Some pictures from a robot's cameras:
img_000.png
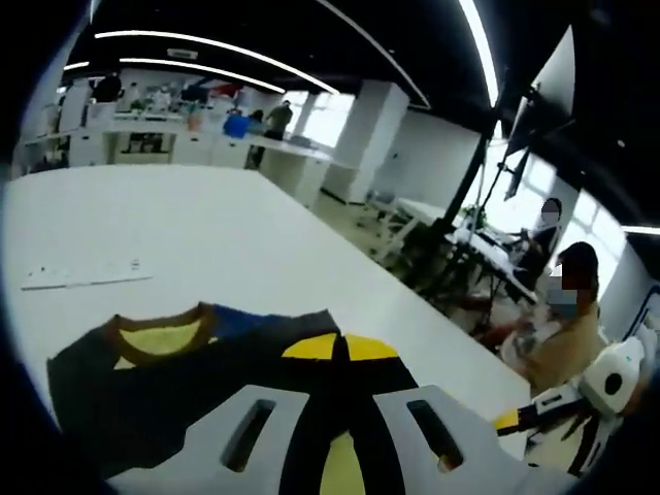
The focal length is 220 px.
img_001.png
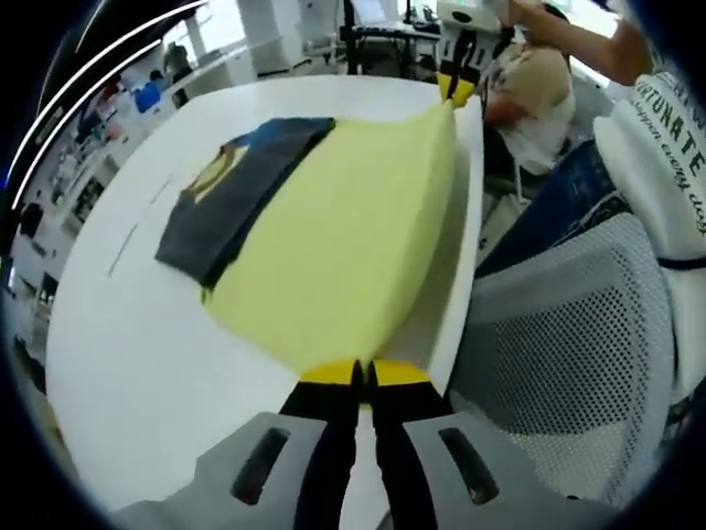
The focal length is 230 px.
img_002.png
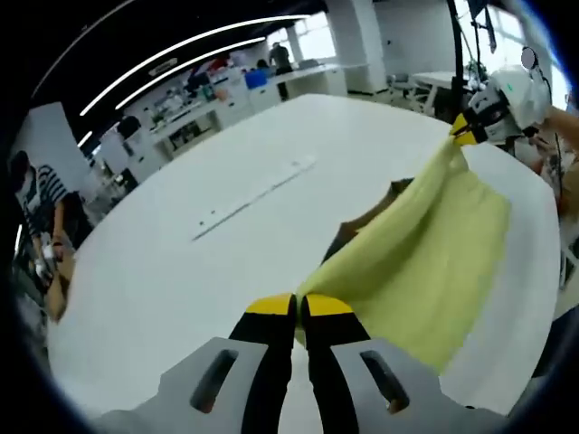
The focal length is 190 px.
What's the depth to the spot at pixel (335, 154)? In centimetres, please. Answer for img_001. 28.4 centimetres.
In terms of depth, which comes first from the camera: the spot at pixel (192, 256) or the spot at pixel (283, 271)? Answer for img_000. The spot at pixel (192, 256).
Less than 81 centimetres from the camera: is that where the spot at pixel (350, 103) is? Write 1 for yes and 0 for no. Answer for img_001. 1
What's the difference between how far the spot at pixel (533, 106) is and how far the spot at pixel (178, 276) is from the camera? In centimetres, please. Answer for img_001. 18.9 centimetres.
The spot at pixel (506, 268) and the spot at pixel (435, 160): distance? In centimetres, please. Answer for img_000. 417.6 centimetres.
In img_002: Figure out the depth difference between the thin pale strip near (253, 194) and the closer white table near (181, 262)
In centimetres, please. 7.9 centimetres.
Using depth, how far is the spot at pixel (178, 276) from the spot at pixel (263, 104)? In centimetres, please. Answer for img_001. 47.1 centimetres.
